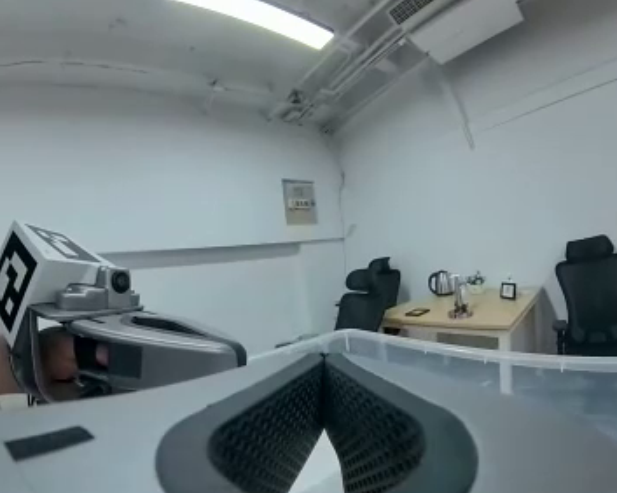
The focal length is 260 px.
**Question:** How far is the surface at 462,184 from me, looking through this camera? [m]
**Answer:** 2.10m

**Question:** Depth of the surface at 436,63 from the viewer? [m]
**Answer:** 2.05m

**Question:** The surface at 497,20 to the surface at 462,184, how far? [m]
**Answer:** 1.42m

